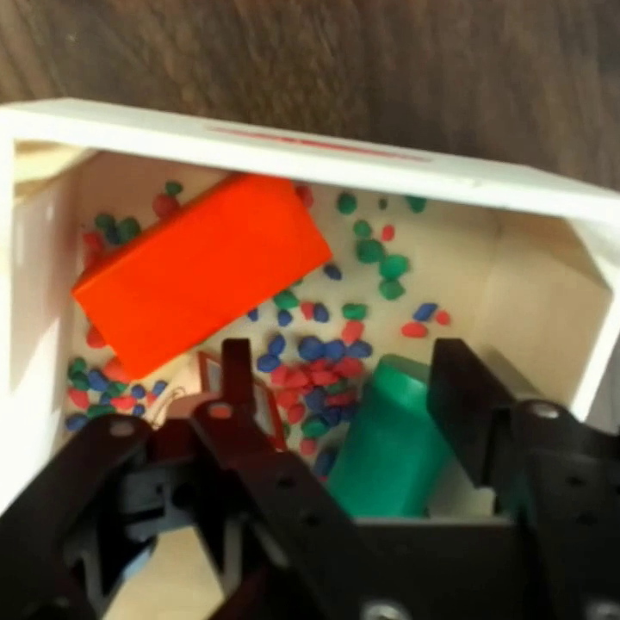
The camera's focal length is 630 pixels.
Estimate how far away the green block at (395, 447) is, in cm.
17.6
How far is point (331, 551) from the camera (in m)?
0.079
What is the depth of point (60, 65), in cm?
17.2
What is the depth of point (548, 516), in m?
0.088
